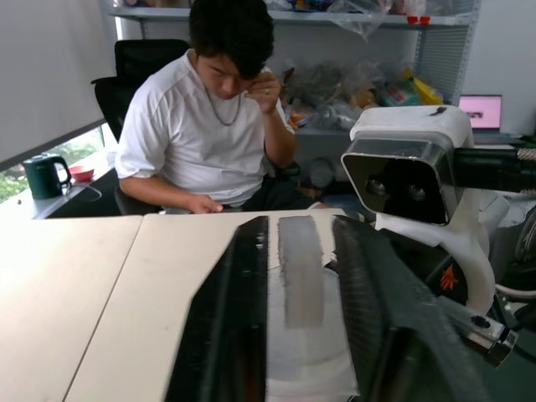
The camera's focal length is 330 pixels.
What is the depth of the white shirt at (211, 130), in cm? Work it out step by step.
True span ≈ 39.2 cm
Edges: (128, 110), (263, 143)
Span in the image = sqrt((263 - 128)^2 + (143 - 110)^2) = 139 px
Distance = focal length * true span / span in the image = 330 * 39.2 / 139 = 93.1 cm
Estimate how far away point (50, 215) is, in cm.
120.8
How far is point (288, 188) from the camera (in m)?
1.163
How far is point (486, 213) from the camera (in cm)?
18.6
